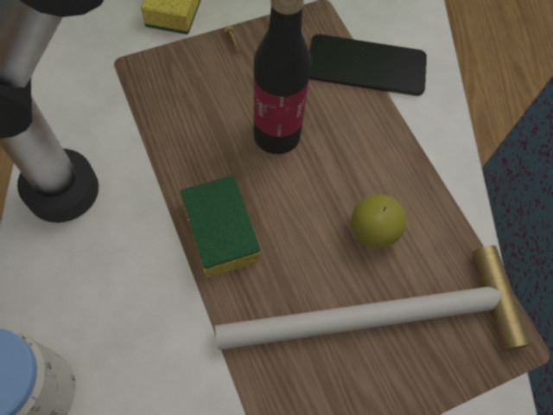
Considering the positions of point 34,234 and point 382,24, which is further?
point 382,24

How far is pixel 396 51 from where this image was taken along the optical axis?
28.97 inches

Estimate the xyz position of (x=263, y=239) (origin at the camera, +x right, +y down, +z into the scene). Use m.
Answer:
(-0.014, 0.036, 0.616)

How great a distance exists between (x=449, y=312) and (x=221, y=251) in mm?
249

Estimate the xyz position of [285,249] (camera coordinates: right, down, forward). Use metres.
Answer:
(0.010, 0.048, 0.612)

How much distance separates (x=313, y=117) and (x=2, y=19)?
0.40 meters

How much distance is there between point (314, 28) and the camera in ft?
2.49

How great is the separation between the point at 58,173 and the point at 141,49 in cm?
25.0

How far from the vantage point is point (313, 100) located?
2.310ft

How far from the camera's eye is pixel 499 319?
1.858ft

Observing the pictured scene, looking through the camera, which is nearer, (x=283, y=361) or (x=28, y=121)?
(x=28, y=121)

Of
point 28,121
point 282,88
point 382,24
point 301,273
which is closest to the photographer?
point 28,121

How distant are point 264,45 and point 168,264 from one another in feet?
0.84

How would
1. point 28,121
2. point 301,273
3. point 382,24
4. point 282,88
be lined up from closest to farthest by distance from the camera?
point 28,121, point 282,88, point 301,273, point 382,24

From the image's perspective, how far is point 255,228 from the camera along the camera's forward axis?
62.1cm

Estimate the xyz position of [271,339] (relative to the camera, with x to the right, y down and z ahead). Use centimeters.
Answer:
(-0.5, 13.4, 54.8)

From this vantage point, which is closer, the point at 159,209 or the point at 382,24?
the point at 159,209

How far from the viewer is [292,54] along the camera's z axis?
0.52 meters

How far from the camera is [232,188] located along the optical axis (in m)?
0.60

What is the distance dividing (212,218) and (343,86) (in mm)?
268

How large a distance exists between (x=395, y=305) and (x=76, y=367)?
0.33 meters

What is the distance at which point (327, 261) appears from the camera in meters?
0.61

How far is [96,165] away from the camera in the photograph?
0.65 m
